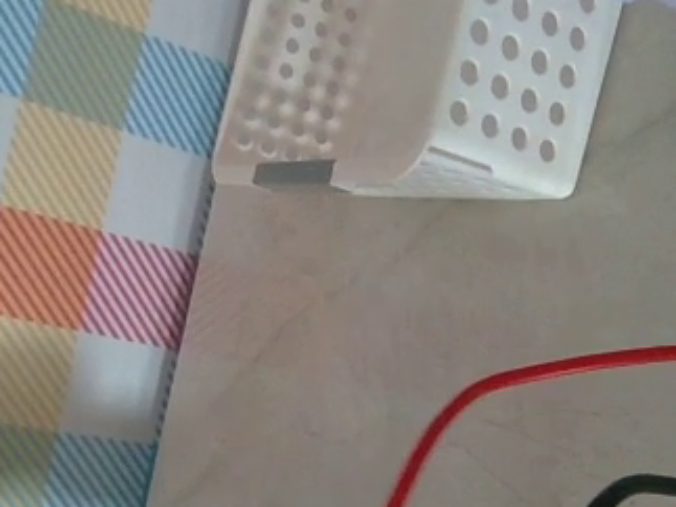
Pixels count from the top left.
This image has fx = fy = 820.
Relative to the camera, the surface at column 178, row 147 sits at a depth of 73 cm.
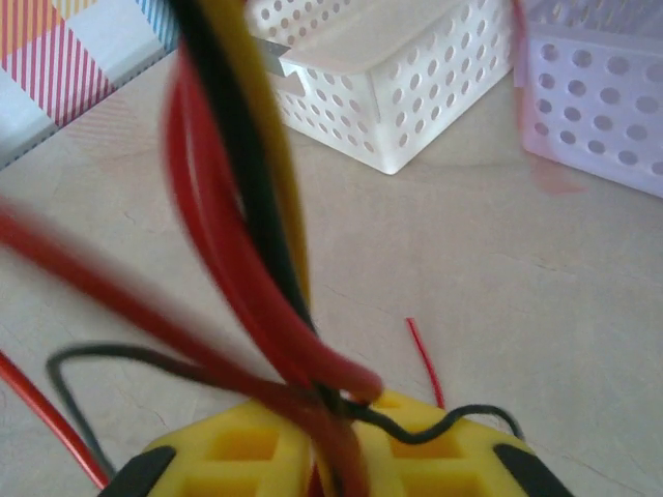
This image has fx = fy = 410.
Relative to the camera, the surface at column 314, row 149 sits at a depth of 31 cm.
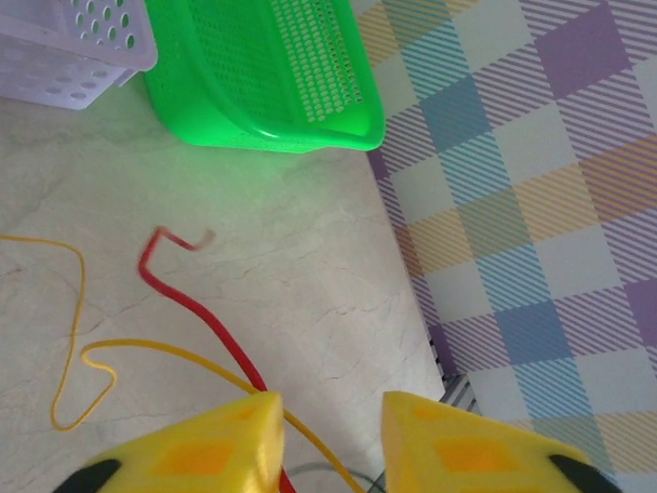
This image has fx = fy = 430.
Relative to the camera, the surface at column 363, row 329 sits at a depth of 50 cm.
